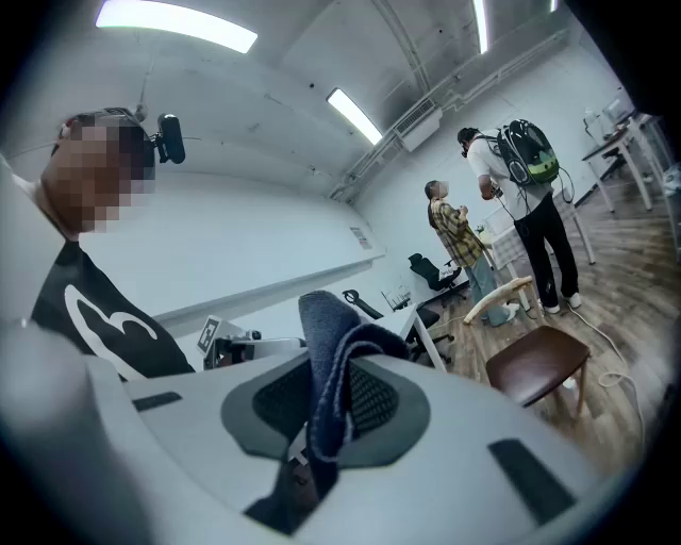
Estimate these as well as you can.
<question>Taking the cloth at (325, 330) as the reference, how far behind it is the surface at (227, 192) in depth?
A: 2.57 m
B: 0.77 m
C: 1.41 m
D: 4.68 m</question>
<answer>C</answer>
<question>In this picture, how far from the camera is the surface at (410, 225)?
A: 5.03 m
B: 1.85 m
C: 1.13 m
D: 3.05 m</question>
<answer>D</answer>
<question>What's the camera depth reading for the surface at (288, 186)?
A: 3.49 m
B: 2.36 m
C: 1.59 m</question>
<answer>B</answer>
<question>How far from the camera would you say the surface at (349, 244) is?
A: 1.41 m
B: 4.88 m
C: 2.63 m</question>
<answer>C</answer>
